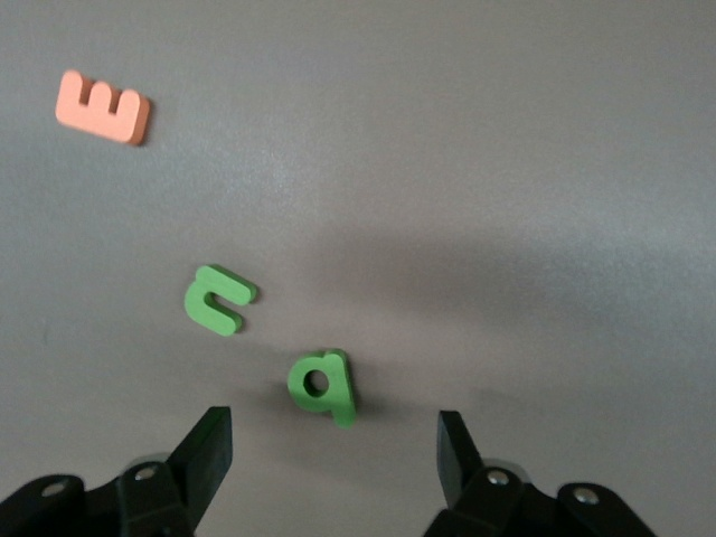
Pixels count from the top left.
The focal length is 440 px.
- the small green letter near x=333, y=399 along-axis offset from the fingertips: 1.5 centimetres
